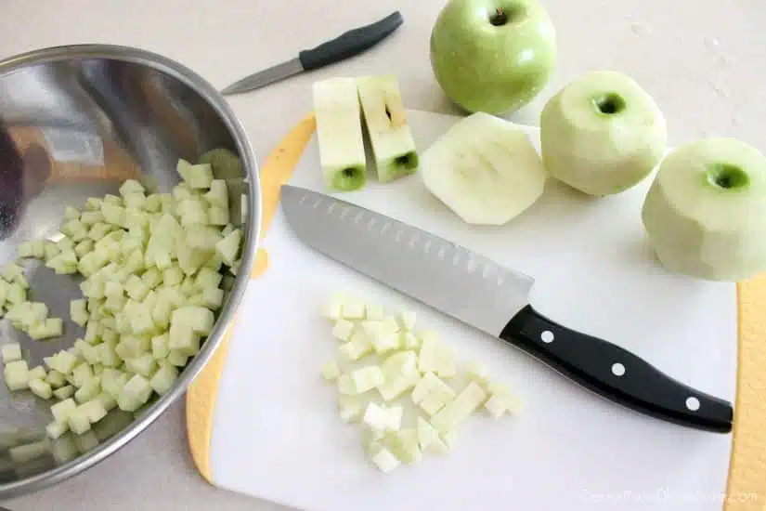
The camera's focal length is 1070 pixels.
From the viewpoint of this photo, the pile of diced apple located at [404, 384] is 619 mm away.
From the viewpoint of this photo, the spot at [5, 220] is 704 mm away.
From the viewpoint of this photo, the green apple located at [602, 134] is 623 mm away.
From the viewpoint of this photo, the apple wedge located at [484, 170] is 673 mm away.
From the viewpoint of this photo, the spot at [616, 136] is 624 mm away.
